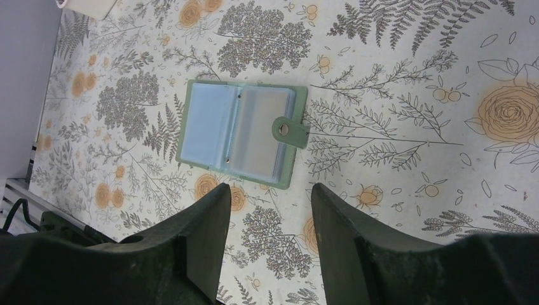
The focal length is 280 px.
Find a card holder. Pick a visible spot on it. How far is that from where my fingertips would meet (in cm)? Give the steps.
Where the fingertips would meet: at (270, 189), depth ~ 14.9 cm
Card holder: at (234, 142), depth ~ 29.8 cm
Forward = object depth - fingertip depth = 29.8 - 14.9 = 14.9 cm
Right of the fingertips ~ -3.9 cm
Down from the fingertips ~ -3.2 cm
Straight-line distance = sqrt(forward**2 + right**2 + down**2) = sqrt(14.9**2 + (-3.9)**2 + (-3.2)**2) = 15.7 cm
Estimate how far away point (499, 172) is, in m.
0.195
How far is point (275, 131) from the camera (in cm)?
23.1
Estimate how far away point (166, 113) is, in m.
0.370
